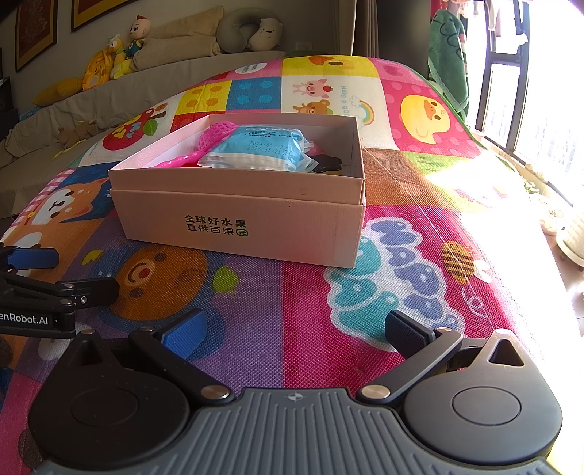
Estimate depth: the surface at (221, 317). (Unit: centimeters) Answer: Approx. 16.0 cm.
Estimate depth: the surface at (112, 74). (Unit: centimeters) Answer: Approx. 101.6 cm.
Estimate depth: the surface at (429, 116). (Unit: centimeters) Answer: Approx. 46.1 cm.
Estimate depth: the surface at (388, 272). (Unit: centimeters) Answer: Approx. 19.0 cm.
